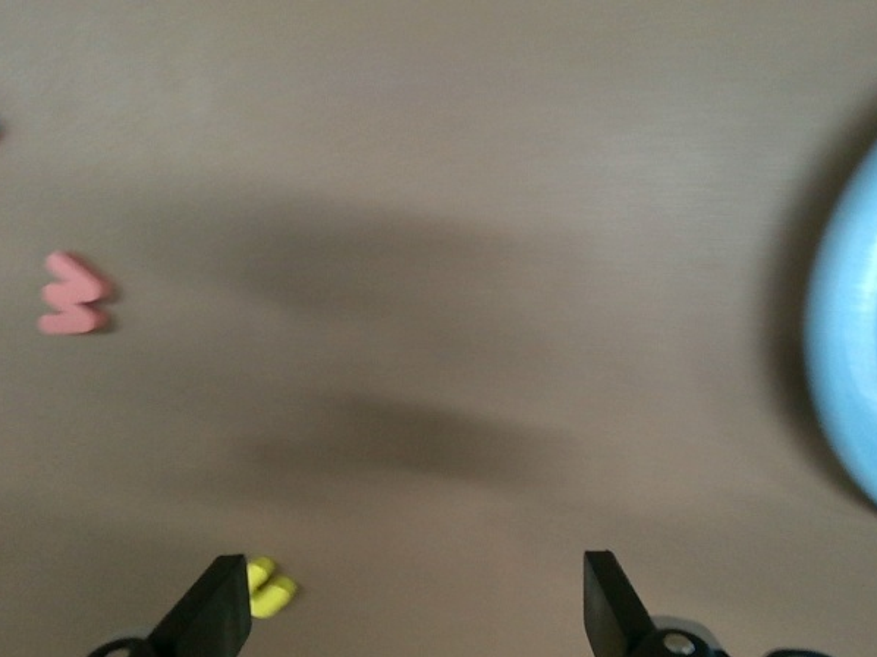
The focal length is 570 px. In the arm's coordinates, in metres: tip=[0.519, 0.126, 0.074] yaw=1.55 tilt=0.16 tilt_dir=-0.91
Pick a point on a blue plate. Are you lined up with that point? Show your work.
Blue plate: pixel (864, 307)
Going straight down, the gripper lands at: (450, 453)
Offset right in the image ≈ 0.153 m
Offset up in the image ≈ 0.064 m
Image right, in the arm's axes = (cos(yaw), sin(yaw)) = (cos(1.55), sin(1.55)) = (0.021, 1.000)
Image up, in the arm's axes = (-sin(yaw), cos(yaw)) = (-1.000, 0.021)
Move = offset right × image right + offset up × image up = 0.153 × (0.021, 1.000) + 0.064 × (-1.000, 0.021) = (-0.061, 0.154) m
Target = tip + move = (0.519, 0.126) + (-0.061, 0.154) = (0.458, 0.280) m
Distance to move = √((-0.061)² + 0.154²) = 0.166 m
Lined up (within 0.02 m)? 0.166 ≥ 0.02, so no
